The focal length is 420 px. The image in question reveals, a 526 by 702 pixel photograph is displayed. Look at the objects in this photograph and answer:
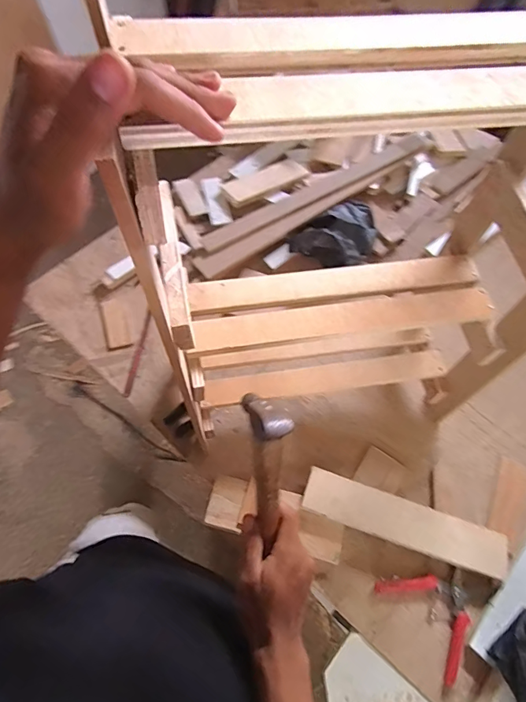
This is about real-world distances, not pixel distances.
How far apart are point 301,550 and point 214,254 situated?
0.65 metres

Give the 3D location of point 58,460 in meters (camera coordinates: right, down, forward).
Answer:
(-0.700, 0.373, 1.439)

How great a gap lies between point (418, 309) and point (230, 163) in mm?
719

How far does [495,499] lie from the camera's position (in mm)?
730

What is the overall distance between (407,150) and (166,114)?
0.99 m

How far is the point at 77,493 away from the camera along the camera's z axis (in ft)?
4.62

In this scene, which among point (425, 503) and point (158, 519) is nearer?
point (425, 503)

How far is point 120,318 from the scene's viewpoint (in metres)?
0.86

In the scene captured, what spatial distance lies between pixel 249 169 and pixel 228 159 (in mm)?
88

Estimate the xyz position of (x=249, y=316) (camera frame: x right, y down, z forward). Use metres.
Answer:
(-0.018, -0.046, 0.556)

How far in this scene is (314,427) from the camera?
78.1 cm

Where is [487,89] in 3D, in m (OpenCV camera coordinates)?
(0.154, -0.179, 0.287)

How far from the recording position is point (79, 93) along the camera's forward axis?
180 mm

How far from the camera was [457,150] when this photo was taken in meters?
1.08

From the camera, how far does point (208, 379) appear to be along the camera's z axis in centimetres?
69.3

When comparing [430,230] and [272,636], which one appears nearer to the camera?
[272,636]

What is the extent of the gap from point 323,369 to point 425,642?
441 mm

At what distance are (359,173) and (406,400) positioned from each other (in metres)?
0.55

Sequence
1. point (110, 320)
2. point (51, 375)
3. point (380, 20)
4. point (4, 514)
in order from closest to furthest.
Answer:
1. point (380, 20)
2. point (110, 320)
3. point (4, 514)
4. point (51, 375)

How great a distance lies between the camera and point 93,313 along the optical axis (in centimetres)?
85.5

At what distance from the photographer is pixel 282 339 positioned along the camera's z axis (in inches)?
21.65

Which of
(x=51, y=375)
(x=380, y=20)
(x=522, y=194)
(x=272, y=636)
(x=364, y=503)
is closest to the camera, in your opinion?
(x=380, y=20)

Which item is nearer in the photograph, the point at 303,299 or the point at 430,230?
the point at 303,299
